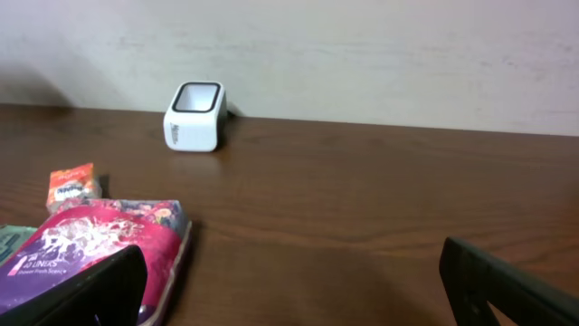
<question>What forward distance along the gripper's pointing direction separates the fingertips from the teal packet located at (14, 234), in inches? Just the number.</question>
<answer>6.0</answer>
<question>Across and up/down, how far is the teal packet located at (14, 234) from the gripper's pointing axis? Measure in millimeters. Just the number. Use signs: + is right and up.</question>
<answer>(-263, -110)</answer>
